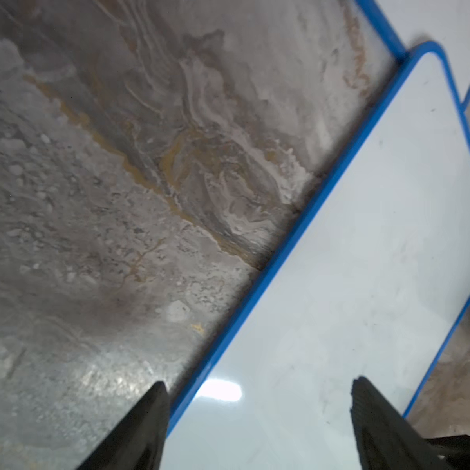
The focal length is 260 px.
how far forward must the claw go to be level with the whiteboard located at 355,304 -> About 8.1 cm.
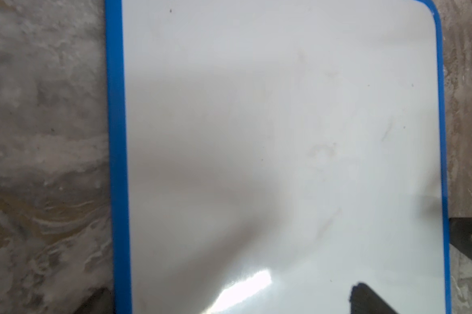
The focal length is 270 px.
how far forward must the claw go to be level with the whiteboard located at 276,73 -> About 6.7 cm.
